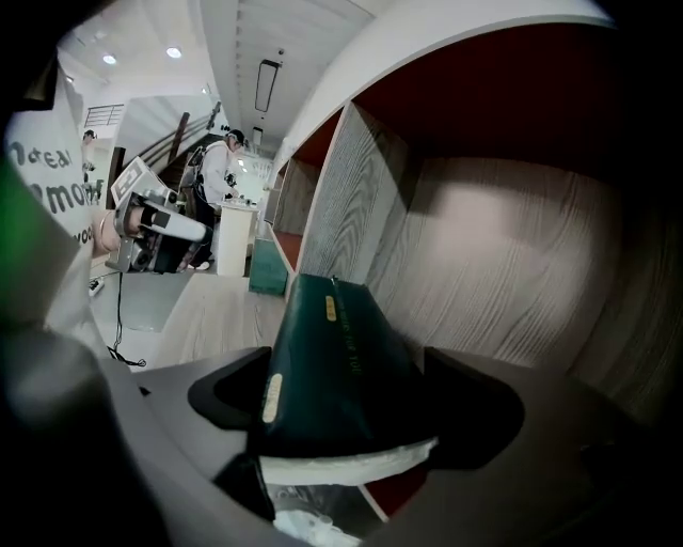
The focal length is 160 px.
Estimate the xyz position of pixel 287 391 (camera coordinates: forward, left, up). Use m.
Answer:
(0.071, 0.030, -0.063)

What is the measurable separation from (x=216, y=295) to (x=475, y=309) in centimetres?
83.2

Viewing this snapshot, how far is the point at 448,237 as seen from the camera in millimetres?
162

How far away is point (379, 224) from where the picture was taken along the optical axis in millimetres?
204

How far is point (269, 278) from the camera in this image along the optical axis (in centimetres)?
71.0

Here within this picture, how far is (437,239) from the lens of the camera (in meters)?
0.175

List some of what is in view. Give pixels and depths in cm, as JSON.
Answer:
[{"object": "white counter", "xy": [236, 240], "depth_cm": 143.4}]

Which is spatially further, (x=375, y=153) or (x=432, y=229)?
(x=432, y=229)

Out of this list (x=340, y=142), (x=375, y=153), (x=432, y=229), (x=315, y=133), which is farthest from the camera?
(x=315, y=133)

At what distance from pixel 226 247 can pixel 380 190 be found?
1741 millimetres

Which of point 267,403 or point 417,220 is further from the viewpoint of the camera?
point 417,220

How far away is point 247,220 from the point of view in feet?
4.628

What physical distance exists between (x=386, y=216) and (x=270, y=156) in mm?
5082

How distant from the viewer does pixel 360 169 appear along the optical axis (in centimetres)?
15.9

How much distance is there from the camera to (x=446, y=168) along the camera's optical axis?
0.533 ft

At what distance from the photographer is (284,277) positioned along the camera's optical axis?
734mm

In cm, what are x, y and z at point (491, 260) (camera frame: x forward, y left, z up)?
(12.2, -14.1, 1.1)

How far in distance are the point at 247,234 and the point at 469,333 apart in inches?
70.19
